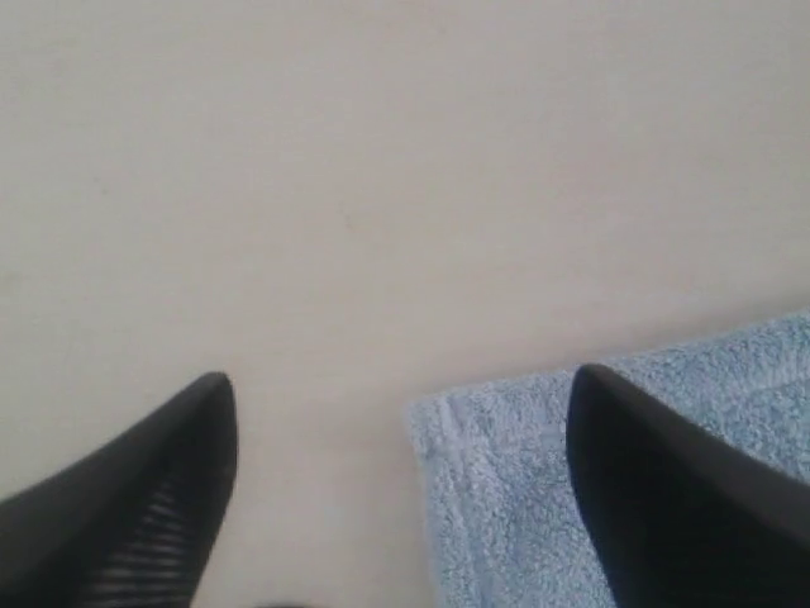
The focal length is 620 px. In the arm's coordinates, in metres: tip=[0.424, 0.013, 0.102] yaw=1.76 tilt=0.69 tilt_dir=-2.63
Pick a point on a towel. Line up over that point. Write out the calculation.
Towel: pixel (510, 544)
Spot straight below the gripper: (491, 452)
Offset right in the picture ≈ 0.006 m
Offset up in the picture ≈ -0.032 m
Picture right, in the arm's axes = (cos(yaw), sin(yaw)) = (cos(1.76), sin(1.76)) = (-0.188, 0.982)
Picture up, in the arm's axes = (-sin(yaw), cos(yaw)) = (-0.982, -0.188)
Move = offset right * picture right + offset up * picture up = 0.006 * (-0.188, 0.982) + (-0.032) * (-0.982, -0.188) = (0.030, 0.012) m
Goal = tip + move = (0.424, 0.013) + (0.030, 0.012) = (0.454, 0.025) m
Distance to move = sqrt(0.030^2 + 0.012^2) = 0.032 m
Lined up before the move (within 0.02 m)? 0.032 >= 0.02, so no
